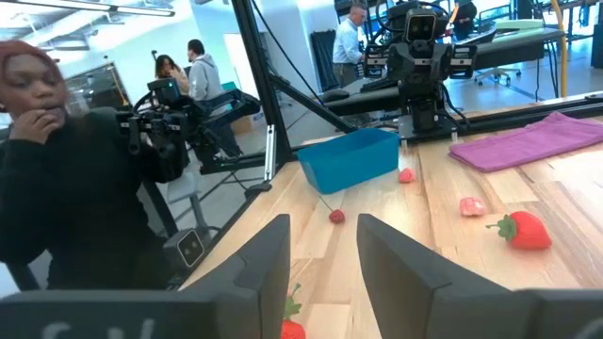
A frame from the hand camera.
Question: In order to align with the small red fruit at (337,217), should the arm translate left or right?
Answer: right

Question: In order to align with the small red strawberry at (522,231), should the arm translate left or right?
Answer: right

Question: please estimate depth for the small red fruit at (337,217)
Round it. Write numbers in words.
Answer: nineteen inches

Question: In the hand cam, gripper up or down to aim squarely at the small red strawberry at (522,231)?
Answer: down

